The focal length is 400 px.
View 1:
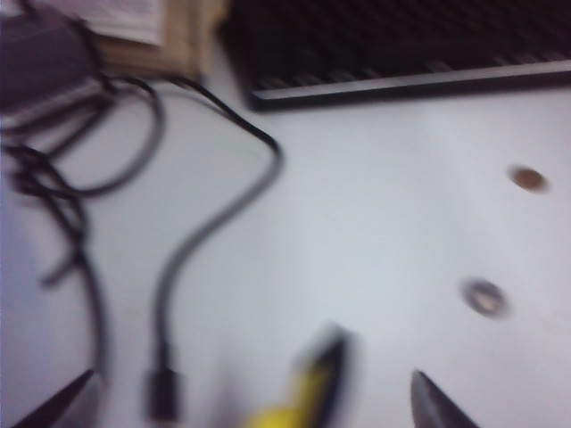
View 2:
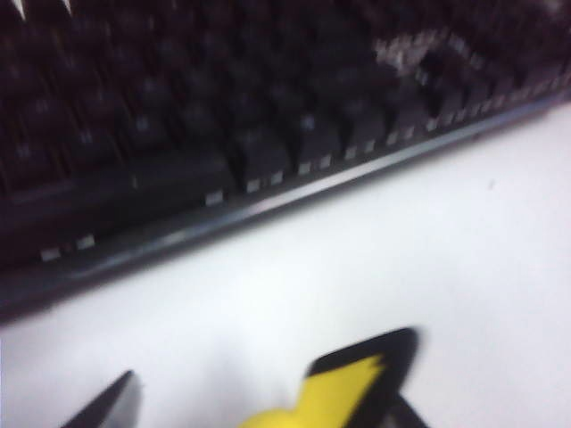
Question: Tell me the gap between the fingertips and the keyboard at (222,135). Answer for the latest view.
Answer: 8.5 centimetres

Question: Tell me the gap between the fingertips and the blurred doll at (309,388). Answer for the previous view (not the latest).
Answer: 1.3 centimetres

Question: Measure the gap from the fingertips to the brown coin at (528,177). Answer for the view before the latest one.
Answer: 21.7 centimetres

